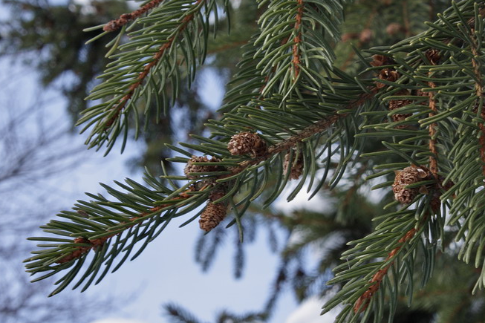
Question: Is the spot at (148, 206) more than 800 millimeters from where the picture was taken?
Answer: no

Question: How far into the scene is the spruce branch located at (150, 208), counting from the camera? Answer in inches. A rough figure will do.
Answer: 19 inches

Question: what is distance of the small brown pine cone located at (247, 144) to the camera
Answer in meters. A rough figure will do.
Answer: 0.47 meters

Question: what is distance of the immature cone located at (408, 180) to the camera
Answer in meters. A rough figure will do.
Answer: 0.46 meters

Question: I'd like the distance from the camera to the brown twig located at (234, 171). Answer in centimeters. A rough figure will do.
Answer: 48 centimeters

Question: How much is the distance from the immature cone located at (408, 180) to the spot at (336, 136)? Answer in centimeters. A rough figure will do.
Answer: 8 centimeters

